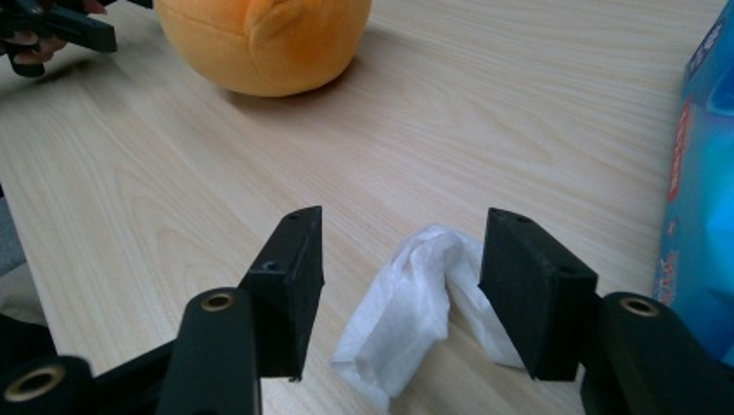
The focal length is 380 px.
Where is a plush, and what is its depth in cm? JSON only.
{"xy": [270, 47], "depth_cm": 21.1}
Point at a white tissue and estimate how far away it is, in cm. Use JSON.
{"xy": [399, 324], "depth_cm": 13.9}
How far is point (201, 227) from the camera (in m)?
0.213
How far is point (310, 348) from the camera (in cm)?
15.8
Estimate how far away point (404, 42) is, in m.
0.295
